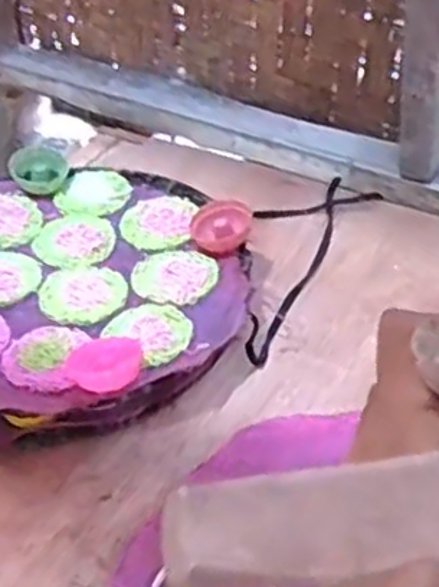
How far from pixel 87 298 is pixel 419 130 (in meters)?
0.449

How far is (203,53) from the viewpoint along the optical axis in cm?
123.3

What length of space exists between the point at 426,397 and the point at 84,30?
119.0cm

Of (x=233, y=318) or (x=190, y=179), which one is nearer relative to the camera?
(x=233, y=318)

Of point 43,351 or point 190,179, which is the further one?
point 190,179

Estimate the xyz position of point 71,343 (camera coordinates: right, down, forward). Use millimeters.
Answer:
(-130, 44, 730)

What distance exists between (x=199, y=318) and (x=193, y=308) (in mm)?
20

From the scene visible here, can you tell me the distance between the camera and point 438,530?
0.696 ft

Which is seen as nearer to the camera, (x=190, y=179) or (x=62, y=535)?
(x=62, y=535)

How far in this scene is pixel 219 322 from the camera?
0.733 metres

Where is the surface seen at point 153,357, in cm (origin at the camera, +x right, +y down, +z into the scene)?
(-5.5, 5.4, 69.5)

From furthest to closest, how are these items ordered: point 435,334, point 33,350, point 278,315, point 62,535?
point 278,315, point 33,350, point 62,535, point 435,334

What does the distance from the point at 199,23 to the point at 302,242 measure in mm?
458

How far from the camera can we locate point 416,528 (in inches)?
8.31

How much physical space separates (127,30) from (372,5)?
15.56 inches

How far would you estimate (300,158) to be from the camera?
1109 millimetres

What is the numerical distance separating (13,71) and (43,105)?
0.476ft

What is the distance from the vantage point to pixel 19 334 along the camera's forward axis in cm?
75.6

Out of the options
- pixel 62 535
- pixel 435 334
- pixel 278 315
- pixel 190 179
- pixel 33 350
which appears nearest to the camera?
pixel 435 334

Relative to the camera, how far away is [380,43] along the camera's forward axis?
3.554 feet

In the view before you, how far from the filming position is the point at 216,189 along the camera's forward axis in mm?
1071

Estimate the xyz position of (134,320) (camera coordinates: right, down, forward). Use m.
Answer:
(-0.075, 0.024, 0.743)

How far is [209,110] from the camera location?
1.204 m
